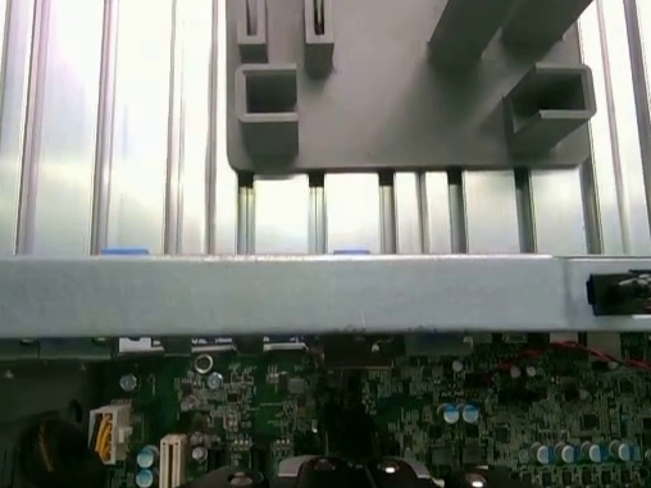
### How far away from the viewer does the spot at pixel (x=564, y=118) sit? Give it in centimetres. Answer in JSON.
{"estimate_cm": 25.7}

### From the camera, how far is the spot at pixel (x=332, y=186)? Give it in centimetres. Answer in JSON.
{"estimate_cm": 28.7}

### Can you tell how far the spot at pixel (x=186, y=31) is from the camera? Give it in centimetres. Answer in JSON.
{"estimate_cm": 30.1}

